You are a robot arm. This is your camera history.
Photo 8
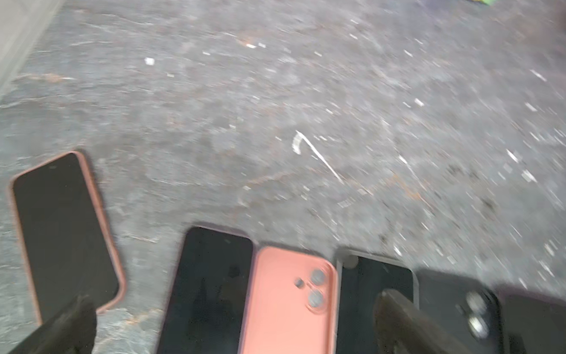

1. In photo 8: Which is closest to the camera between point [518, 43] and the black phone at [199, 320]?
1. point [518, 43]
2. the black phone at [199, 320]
2
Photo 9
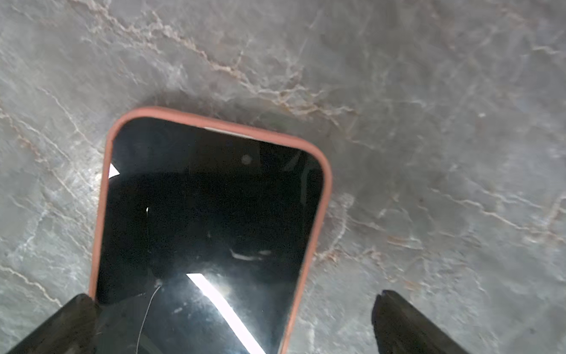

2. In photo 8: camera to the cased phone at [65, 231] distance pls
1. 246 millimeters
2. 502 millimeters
1
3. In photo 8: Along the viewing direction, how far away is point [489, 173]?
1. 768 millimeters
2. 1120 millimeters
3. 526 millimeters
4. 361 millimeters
4
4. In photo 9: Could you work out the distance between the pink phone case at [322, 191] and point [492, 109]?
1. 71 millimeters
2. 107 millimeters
1
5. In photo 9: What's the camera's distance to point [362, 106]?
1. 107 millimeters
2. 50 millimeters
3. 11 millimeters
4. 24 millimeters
1
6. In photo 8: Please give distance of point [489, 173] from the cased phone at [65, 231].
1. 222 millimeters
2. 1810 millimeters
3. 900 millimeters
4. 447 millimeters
4
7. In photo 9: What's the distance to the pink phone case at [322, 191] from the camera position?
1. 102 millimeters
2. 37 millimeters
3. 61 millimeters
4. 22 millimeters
1
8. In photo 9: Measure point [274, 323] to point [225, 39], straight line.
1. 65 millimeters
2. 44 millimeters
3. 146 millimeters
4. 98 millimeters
4
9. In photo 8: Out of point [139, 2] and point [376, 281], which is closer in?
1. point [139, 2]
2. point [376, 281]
2
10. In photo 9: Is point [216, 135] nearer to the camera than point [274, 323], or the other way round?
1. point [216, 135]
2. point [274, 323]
1
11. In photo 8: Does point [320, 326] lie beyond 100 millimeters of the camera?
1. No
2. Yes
2
